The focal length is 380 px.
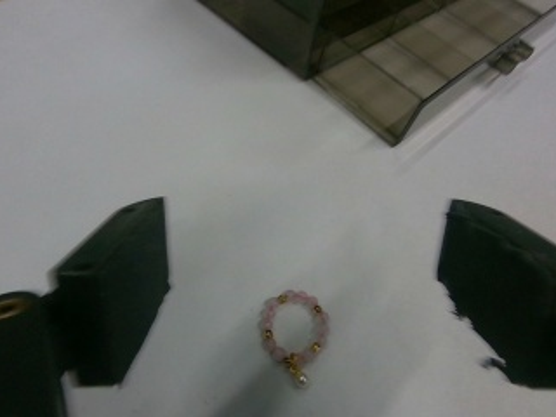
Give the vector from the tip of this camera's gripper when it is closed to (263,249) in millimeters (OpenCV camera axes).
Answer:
(-13, 10, 46)

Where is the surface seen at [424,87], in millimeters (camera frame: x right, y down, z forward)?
(91, -75, 236)

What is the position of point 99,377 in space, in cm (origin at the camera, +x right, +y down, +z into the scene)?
(-3.3, 3.1, 6.8)

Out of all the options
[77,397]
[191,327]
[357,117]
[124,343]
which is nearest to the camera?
[124,343]

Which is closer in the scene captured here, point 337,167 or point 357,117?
point 337,167

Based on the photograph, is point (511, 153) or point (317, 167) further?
point (511, 153)

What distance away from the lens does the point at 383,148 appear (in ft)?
0.66

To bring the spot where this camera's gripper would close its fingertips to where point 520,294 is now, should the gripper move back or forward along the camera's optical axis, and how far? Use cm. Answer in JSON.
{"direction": "back", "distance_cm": 4.3}

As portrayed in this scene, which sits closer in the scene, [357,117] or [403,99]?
[403,99]

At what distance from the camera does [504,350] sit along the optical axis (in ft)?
0.25

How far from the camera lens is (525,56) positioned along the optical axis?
0.801 ft

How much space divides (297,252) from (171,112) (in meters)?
0.10

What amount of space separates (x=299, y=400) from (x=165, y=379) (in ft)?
0.15

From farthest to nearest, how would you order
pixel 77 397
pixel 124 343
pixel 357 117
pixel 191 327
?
pixel 357 117 > pixel 191 327 > pixel 77 397 > pixel 124 343

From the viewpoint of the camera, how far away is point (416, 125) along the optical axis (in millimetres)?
205

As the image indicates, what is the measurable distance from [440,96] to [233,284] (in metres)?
0.14

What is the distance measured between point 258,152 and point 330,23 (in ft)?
0.27

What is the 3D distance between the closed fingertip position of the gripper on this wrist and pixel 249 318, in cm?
4.8

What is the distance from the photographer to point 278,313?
0.14 meters

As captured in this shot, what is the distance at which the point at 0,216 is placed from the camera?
0.495 feet

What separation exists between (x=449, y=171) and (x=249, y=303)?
0.13 meters

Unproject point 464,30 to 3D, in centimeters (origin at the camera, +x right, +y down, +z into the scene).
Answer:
(13.9, -13.3, 28.2)

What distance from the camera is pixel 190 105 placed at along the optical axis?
201 millimetres

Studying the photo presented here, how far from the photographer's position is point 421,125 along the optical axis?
8.52 inches

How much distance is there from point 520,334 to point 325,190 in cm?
11.8

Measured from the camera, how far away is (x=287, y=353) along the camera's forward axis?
13.7 cm

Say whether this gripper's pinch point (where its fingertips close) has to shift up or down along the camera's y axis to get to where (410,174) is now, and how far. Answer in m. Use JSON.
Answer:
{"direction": "up", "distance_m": 0.025}
